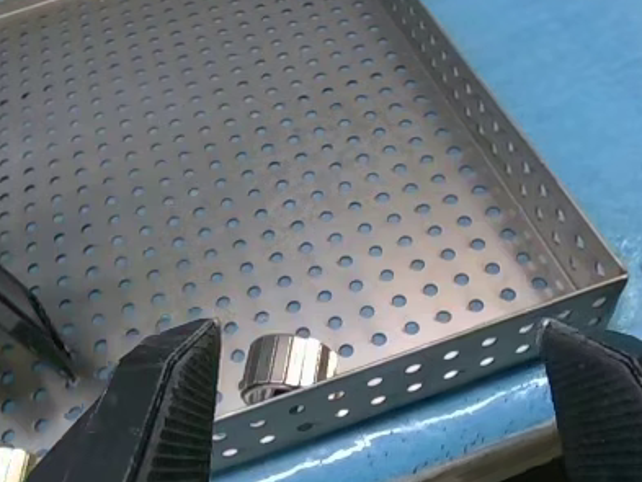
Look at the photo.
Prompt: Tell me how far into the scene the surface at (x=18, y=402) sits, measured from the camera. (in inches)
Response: 9.9 in

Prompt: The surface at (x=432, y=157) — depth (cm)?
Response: 30.9 cm

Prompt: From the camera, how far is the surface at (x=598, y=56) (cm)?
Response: 33.2 cm

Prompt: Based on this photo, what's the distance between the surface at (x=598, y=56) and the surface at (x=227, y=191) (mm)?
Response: 198 mm

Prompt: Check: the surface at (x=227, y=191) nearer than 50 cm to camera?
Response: Yes

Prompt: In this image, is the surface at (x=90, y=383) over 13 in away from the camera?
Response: No

